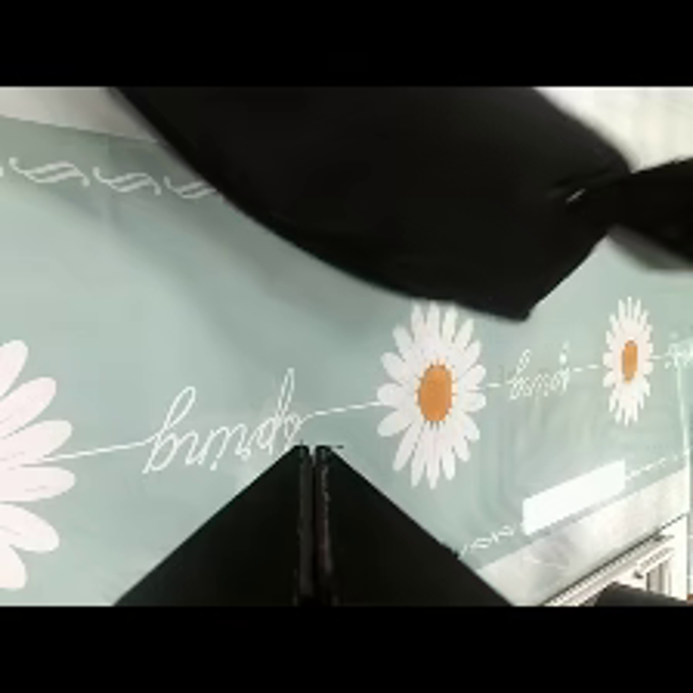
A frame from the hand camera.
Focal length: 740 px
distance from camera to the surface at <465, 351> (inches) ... 19.9
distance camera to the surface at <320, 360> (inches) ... 16.0
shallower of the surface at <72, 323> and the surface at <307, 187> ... surface at <72, 323>
